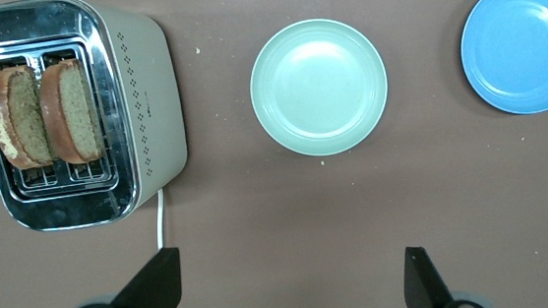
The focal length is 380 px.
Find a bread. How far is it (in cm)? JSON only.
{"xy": [23, 134], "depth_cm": 36.8}
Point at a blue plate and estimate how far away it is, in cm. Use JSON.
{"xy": [529, 38], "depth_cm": 55.8}
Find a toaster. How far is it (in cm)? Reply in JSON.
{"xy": [121, 48], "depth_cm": 41.8}
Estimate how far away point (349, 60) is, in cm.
56.2
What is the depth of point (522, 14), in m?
0.555
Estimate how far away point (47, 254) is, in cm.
61.2
